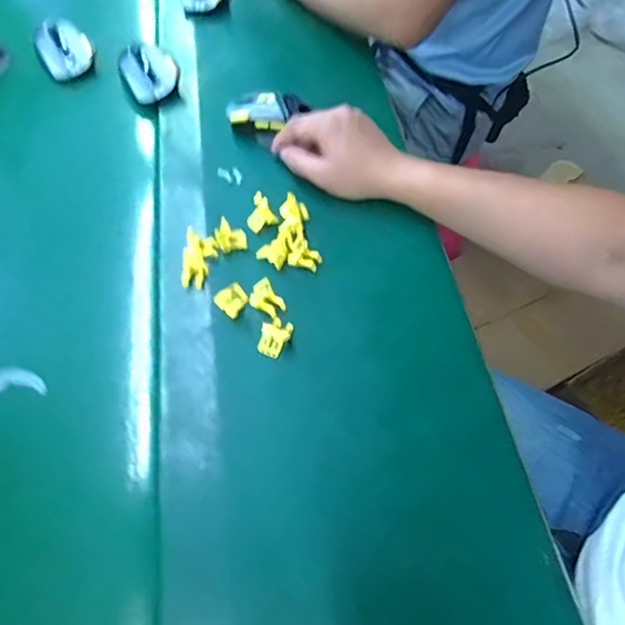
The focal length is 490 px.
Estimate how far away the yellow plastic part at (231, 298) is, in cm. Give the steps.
Endpoints: (218, 290), (242, 311)
Actual size ≈ 3.1 cm
Apparent size = √((242 - 218)² + (311 - 290)²) = 32 px
Distance from the camera = focal length · actual size / apparent size = 490 · 3.1 / 32 = 47.5 cm
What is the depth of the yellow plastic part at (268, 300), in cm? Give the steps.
Endpoints: (254, 284), (276, 316)
Actual size ≈ 3.7 cm
Apparent size = √((276 - 254)² + (316 - 284)²) = 39 px
Distance from the camera = focal length · actual size / apparent size = 490 · 3.7 / 39 = 46.5 cm
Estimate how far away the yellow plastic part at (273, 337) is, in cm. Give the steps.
Endpoints: (280, 318), (266, 356)
Actual size ≈ 3.8 cm
Apparent size = √((280 - 266)² + (356 - 318)²) = 40 px
Distance from the camera = focal length · actual size / apparent size = 490 · 3.8 / 40 = 46.5 cm
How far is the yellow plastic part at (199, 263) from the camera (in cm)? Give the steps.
Endpoints: (194, 230), (184, 288)
Actual size ≈ 5.9 cm
Apparent size = √((194 - 184)² + (288 - 230)²) = 59 px
Distance from the camera = focal length · actual size / apparent size = 490 · 5.9 / 59 = 49.0 cm
